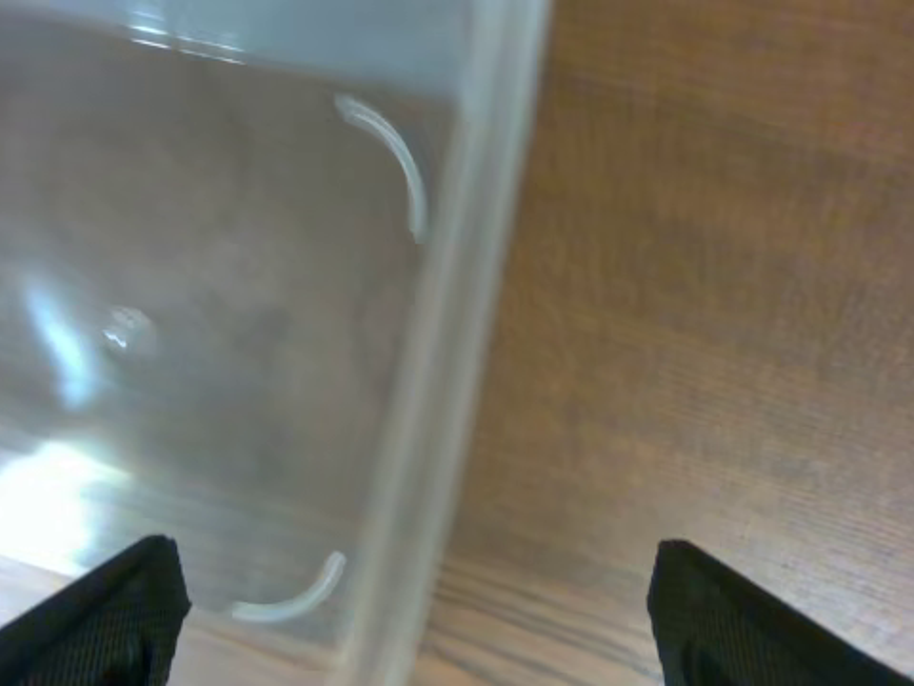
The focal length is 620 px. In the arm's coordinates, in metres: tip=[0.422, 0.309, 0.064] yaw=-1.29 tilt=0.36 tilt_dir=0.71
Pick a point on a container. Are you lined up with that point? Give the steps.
Container: at (158, 201)
Spot straight below the gripper: (451, 445)
Error right in the image ~ -0.082 m
Error up in the image ~ 0.065 m
Image right, in the arm's axes = (cos(yaw), sin(yaw)) = (cos(-1.29), sin(-1.29)) = (0.277, -0.961)
Image up, in the arm's axes = (-sin(yaw), cos(yaw)) = (0.961, 0.277)
Move = error right * image right + error up * image up = -0.082 * (0.277, -0.961) + 0.065 * (0.961, 0.277) = (0.040, 0.097) m
Goal = tip + move = (0.422, 0.309) + (0.040, 0.097) = (0.462, 0.406) m
Length of the move = sqrt(0.040**2 + 0.097**2) = 0.105 m
Lined up (within 0.02 m)? 0.105 >= 0.02, so no
